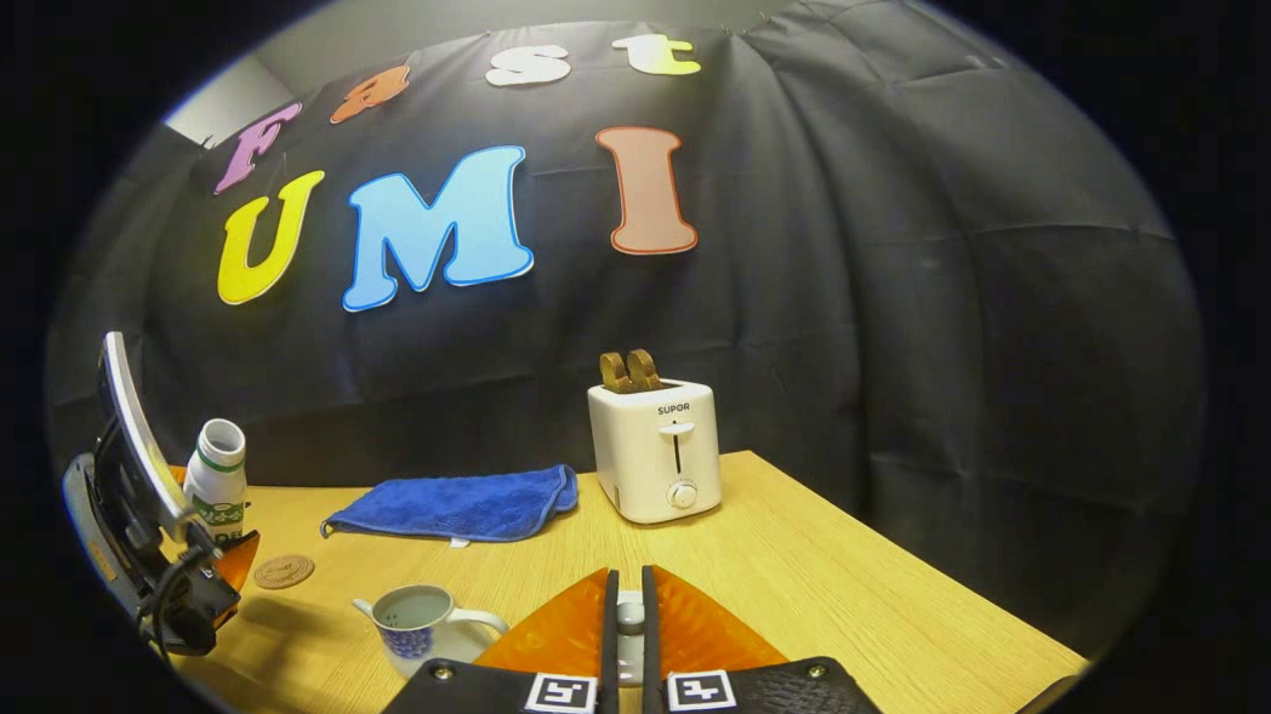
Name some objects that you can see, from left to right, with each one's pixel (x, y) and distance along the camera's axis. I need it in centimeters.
- blue letter m: [474, 204], 57.2 cm
- blue towel: [503, 507], 46.2 cm
- white toaster: [657, 451], 42.1 cm

